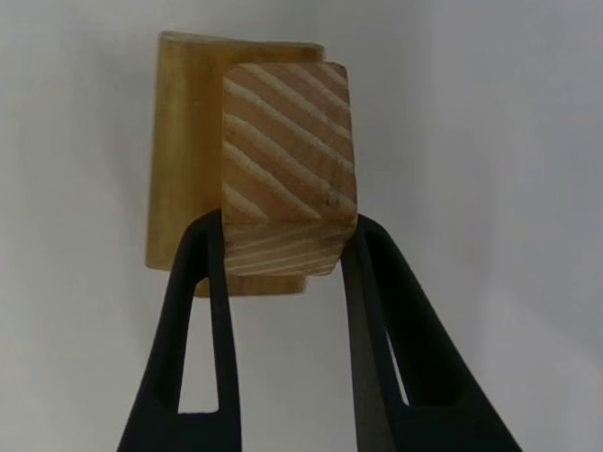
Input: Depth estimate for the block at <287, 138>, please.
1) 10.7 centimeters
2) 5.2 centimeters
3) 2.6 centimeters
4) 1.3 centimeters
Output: 1
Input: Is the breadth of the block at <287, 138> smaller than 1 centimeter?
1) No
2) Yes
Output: 1
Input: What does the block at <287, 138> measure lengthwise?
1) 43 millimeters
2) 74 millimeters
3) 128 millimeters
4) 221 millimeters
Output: 1
